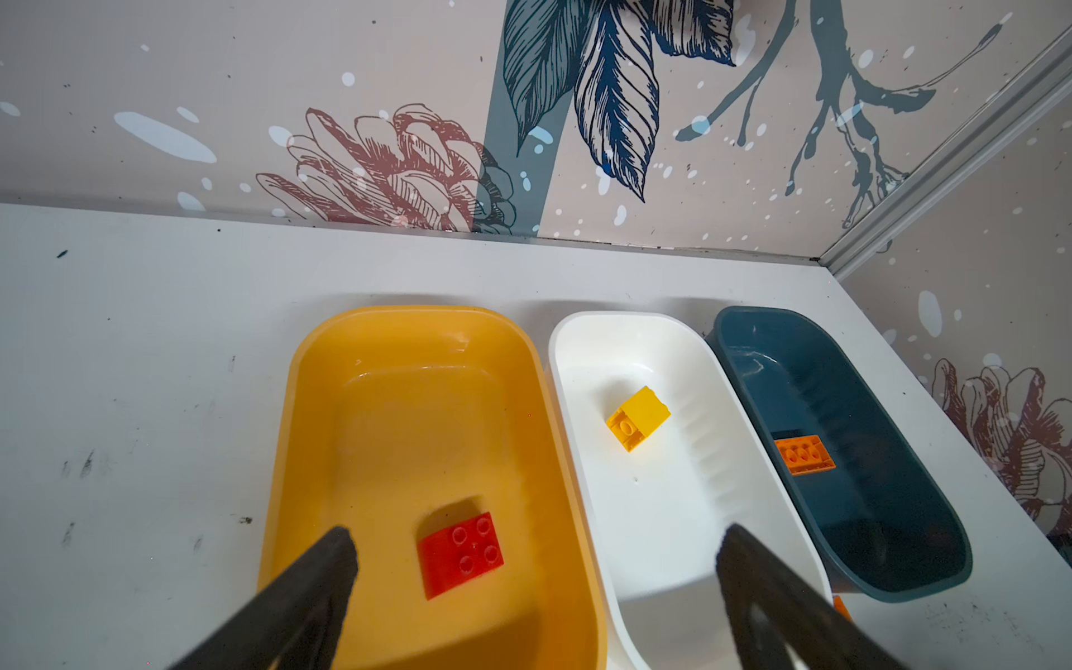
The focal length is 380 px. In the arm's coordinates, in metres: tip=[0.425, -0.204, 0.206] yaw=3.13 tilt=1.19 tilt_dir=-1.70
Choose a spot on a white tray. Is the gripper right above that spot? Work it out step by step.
White tray: pixel (668, 522)
Where the gripper would land: (446, 614)
Gap right in the image ≈ 0.168 m
Gap up in the image ≈ 0.060 m
Image right, in the arm's axes = (cos(yaw), sin(yaw)) = (cos(3.13), sin(3.13)) = (-1.000, 0.012)
Image up, in the arm's axes = (-sin(yaw), cos(yaw)) = (-0.012, -1.000)
Move = gap right × image right + gap up × image up = 0.168 × (-1.000, 0.012) + 0.060 × (-0.012, -1.000) = (-0.169, -0.058) m
Target = tip + move = (0.425, -0.204) + (-0.169, -0.058) = (0.256, -0.262) m
Length of the move = √((-0.169)² + (-0.058)²) = 0.179 m
Lined up (within 0.02 m)? 0.179 ≥ 0.02, so no
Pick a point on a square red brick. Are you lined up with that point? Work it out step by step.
Square red brick: pixel (461, 554)
Where the gripper would land: (446, 614)
Gap right in the image ≈ 0.003 m
Gap up in the image ≈ 0.027 m
Image right, in the arm's axes = (cos(yaw), sin(yaw)) = (cos(3.13), sin(3.13)) = (-1.000, 0.012)
Image up, in the arm's axes = (-sin(yaw), cos(yaw)) = (-0.012, -1.000)
Move = gap right × image right + gap up × image up = 0.003 × (-1.000, 0.012) + 0.027 × (-0.012, -1.000) = (-0.003, -0.027) m
Target = tip + move = (0.425, -0.204) + (-0.003, -0.027) = (0.422, -0.231) m
Length of the move = √((-0.003)² + (-0.027)²) = 0.027 m
Lined up (within 0.02 m)? 0.027 ≥ 0.02, so no
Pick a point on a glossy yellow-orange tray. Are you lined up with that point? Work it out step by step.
Glossy yellow-orange tray: pixel (324, 406)
Where the gripper would land: (446, 614)
Gap right in the image ≈ -0.104 m
Gap up in the image ≈ 0.110 m
Image right, in the arm's axes = (cos(yaw), sin(yaw)) = (cos(3.13), sin(3.13)) = (-1.000, 0.012)
Image up, in the arm's axes = (-sin(yaw), cos(yaw)) = (-0.012, -1.000)
Move = gap right × image right + gap up × image up = -0.104 × (-1.000, 0.012) + 0.110 × (-0.012, -1.000) = (0.103, -0.111) m
Target = tip + move = (0.425, -0.204) + (0.103, -0.111) = (0.528, -0.315) m
Length of the move = √(0.103² + (-0.111)²) = 0.151 m
Lined up (within 0.02 m)? 0.151 ≥ 0.02, so no
